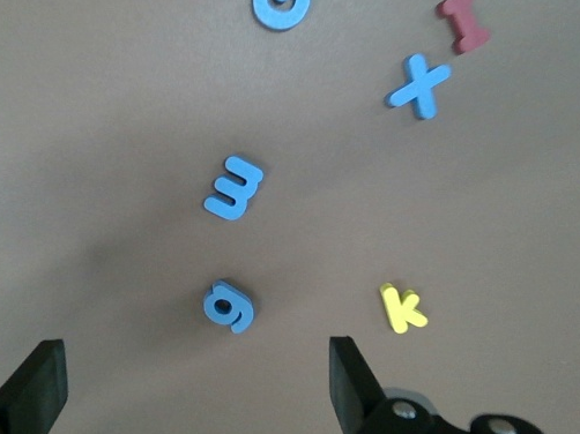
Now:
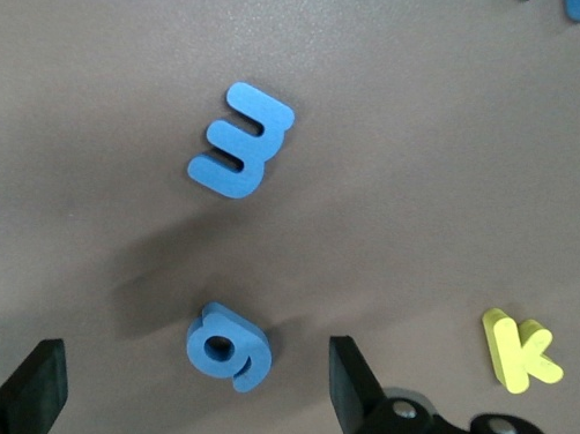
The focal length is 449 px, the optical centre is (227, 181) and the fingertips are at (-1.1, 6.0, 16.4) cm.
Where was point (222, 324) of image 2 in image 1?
[225, 292]
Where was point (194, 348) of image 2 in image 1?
[208, 306]
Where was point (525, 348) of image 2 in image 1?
[403, 305]
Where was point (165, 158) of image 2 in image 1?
[190, 197]
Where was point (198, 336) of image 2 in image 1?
[210, 299]
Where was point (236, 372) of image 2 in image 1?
[233, 321]
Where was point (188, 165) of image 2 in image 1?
[204, 201]
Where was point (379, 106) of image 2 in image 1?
[312, 167]
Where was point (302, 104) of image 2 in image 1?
[267, 167]
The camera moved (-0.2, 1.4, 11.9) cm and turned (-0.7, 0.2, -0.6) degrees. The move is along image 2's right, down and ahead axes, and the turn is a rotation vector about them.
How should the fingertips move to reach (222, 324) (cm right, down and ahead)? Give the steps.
In image 1: (225, 292)
Lens distortion: small
Corrected for the turn = (225, 292) rotated by (0.7, -0.2, 0.6) degrees = (222, 286)
Disparity in y = 286 − 324 = -38 px
Pixels from centre = 286 − 181 = 105 px
Depth = (focal length × move down − pixels from centre × move ahead) ÷ disparity = (449 × 1.4 − 105 × 11.9) ÷ (-38) = (628.6 − 1249.5) ÷ (-38) = -620.9 ÷ (-38) = 16.3 cm
Right of the camera = (x − centre x) × depth ÷ focal length = (222 − 227) × 16.3 ÷ 449 = -0.2 cm
Down from the camera = (y − centre y) × depth ÷ focal length = (324 − 181) × 16.3 ÷ 449 = 5.2 cm
Offset = (right, down, depth) − fingertips = (-0.2, 5.2, 16.3) − (-1.1, 6.0, 16.4) = (0.9, -0.8, -0.1) cm
Would the fingertips close on that exact spot? yes
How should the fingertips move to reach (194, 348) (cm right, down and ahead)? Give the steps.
In image 1: (208, 306)
Lens distortion: small
Corrected for the turn = (208, 306) rotated by (0.7, -0.2, 0.6) degrees = (205, 300)
Disparity in y = 300 − 348 = -48 px
Pixels from centre = 300 − 181 = 119 px
Depth = (focal length × move down − pixels from centre × move ahead) ÷ disparity = (449 × 1.4 − 119 × 11.9) ÷ (-48) = (628.6 − 1416.1) ÷ (-48) = -787.5 ÷ (-48) = 16.4 cm
Right of the camera = (x − centre x) × depth ÷ focal length = (194 − 227) × 16.4 ÷ 449 = -1.2 cm
Down from the camera = (y − centre y) × depth ÷ focal length = (348 − 181) × 16.4 ÷ 449 = 6.1 cm
Offset = (right, down, depth) − fingertips = (-1.2, 6.1, 16.4) − (-1.1, 6.0, 16.4) = (-0.1, 0.1, 0.0) cm
Would the fingertips close on that exact spot? yes
